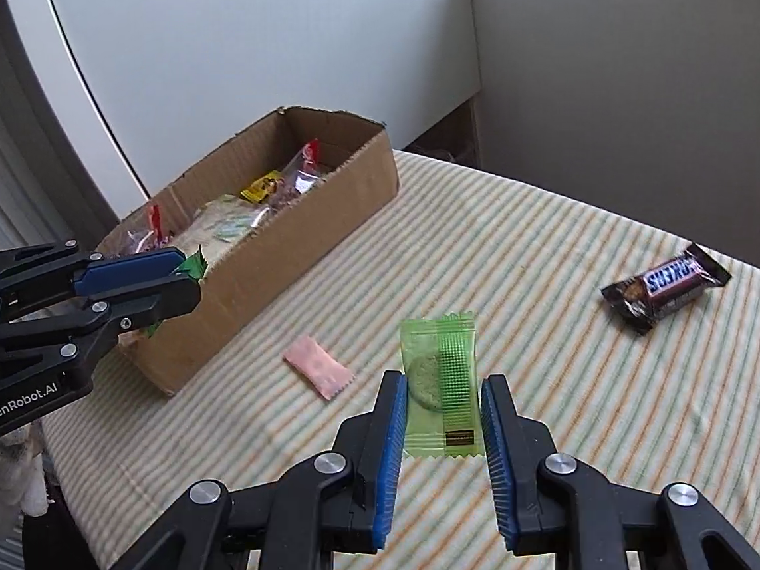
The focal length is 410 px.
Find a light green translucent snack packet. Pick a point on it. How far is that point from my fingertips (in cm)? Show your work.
Where the fingertips would meet: pixel (442, 393), depth: about 12.9 cm
Light green translucent snack packet: pixel (435, 348), depth: about 12.8 cm
Forward = object depth - fingertip depth = 12.8 - 12.9 = -0.1 cm
Right of the fingertips: about -0.2 cm
Down from the fingertips: about -1.5 cm
Total distance = sqrt(forward^2 + right^2 + down^2) = sqrt((-0.1)^2 + (-0.2)^2 + (-1.5)^2) = 1.5 cm
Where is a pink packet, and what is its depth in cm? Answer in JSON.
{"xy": [328, 376], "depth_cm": 23.8}
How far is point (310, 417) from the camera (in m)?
0.221
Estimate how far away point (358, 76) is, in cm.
51.3
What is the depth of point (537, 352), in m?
0.231
